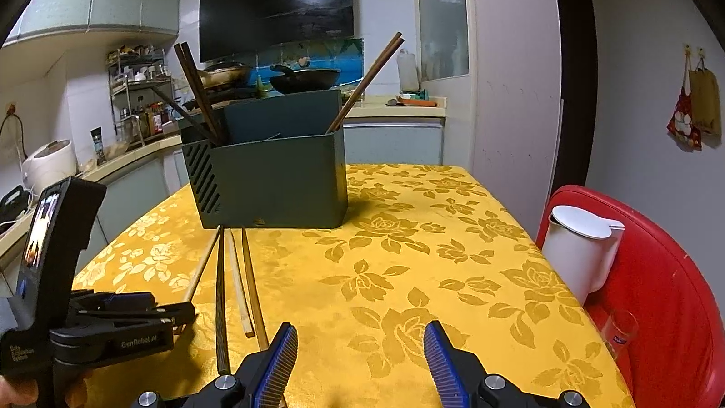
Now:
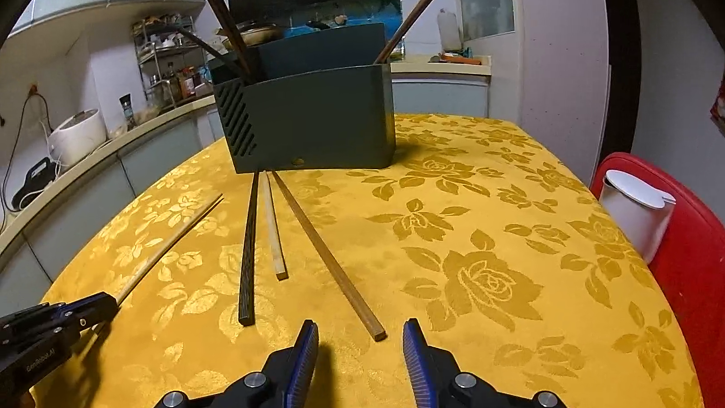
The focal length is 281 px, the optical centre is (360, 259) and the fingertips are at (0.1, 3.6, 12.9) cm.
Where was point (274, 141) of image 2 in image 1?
[238, 202]
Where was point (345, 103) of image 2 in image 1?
[300, 169]
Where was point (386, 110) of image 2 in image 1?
[338, 175]
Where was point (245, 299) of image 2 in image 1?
[221, 354]
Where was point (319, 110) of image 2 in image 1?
[277, 176]
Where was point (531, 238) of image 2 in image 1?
[463, 292]
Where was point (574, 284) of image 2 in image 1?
[499, 331]
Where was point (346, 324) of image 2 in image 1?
[302, 375]
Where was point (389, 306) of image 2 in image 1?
[336, 359]
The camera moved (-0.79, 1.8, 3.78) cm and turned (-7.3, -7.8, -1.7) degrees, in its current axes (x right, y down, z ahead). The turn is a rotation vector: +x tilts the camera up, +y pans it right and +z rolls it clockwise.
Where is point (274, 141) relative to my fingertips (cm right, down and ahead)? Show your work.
Match in image 1: (238, 202)
Lens distortion: too large to triangulate
Depth ≈ 29.8 cm
Right of the camera ≈ -10.0 cm
Down from the camera ≈ -13.9 cm
From the fingertips = (right, down, depth) − fingertips = (-10.0, -13.9, 29.8) − (0.1, 3.6, 12.9) = (-10.1, -17.5, 16.9) cm
If I closed now, would that point be between the fingertips? no
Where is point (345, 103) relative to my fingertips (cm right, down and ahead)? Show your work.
Match in image 1: (300, 169)
Lens distortion: too large to triangulate
Depth ≈ 24.9 cm
Right of the camera ≈ -1.5 cm
Down from the camera ≈ -15.7 cm
From the fingertips = (right, down, depth) − fingertips = (-1.5, -15.7, 24.9) − (0.1, 3.6, 12.9) = (-1.6, -19.3, 12.0) cm
If I closed now, would that point be between the fingertips? no
